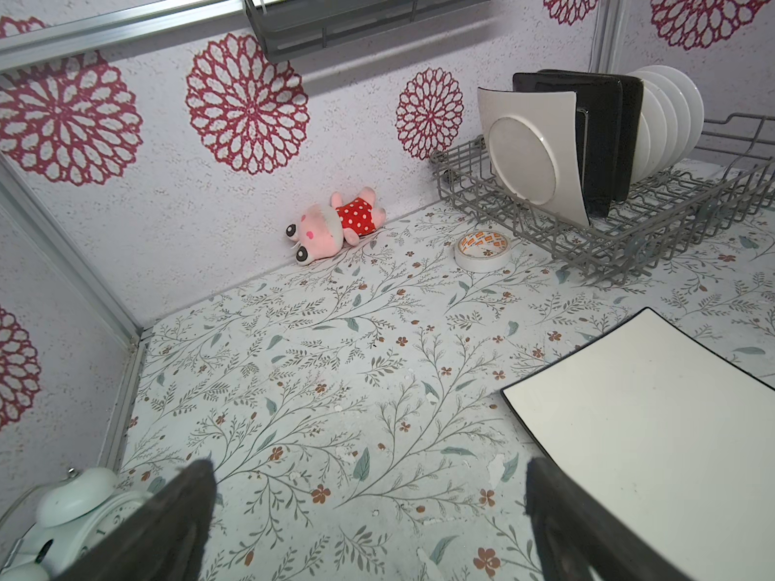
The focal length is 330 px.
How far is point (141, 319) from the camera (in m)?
0.690
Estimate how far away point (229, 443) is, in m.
0.407
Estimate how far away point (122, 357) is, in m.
0.641
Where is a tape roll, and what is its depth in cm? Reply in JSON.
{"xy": [484, 245], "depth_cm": 57.1}
